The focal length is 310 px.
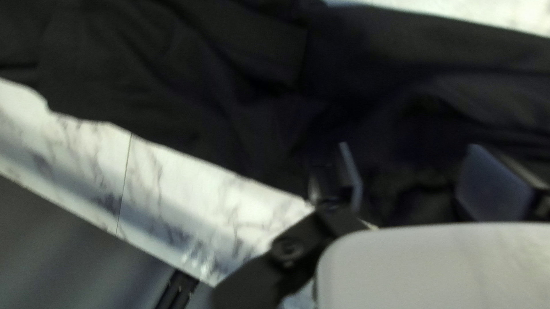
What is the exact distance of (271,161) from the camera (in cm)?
23.4

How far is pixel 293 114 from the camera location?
213mm

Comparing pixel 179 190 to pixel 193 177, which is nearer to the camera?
pixel 193 177

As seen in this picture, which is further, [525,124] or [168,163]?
[168,163]

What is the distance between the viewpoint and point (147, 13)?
19.5 cm

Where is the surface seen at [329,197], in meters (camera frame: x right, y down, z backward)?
(0.019, 0.013, -0.113)

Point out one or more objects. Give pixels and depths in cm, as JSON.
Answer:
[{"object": "black cloth t-shirt", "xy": [223, 97], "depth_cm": 20.5}]

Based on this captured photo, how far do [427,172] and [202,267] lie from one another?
1.479 feet

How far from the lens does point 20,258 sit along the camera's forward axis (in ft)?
1.721

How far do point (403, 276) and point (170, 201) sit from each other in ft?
1.294

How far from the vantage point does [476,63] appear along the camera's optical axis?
0.554ft

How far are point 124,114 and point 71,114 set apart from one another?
63mm

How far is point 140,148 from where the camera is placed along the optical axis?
13.91 inches

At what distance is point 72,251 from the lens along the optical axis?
551mm

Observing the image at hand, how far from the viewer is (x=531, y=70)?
6.42 inches

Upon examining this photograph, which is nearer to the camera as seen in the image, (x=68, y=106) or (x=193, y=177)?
(x=68, y=106)

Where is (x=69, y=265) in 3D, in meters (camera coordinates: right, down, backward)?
(-0.361, 0.181, -0.538)

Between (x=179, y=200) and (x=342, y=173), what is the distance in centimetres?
33.2
